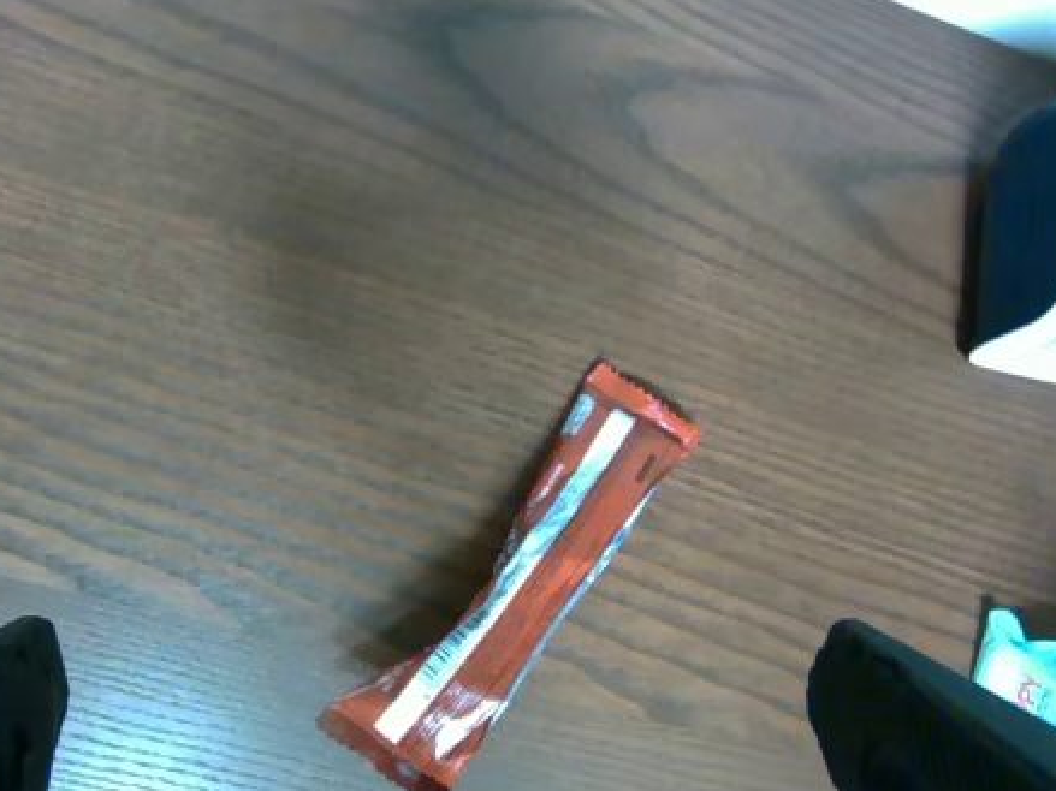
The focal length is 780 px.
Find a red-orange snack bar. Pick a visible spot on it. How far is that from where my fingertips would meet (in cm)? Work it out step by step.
Where the fingertips would meet: at (428, 662), depth ≈ 9.5 cm
Red-orange snack bar: at (417, 720), depth ≈ 25.7 cm
Ahead = object depth − fingertip depth = 25.7 − 9.5 = 16.2 cm
Right of the fingertips ≈ -0.5 cm
Down from the fingertips ≈ 7.6 cm
Straight-line distance = √(ahead² + right² + down²) = √(16.2² + (-0.5)² + 7.6²) = 17.9 cm
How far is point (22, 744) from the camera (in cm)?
8.7
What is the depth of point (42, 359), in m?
0.283
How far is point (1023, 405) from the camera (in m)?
0.360
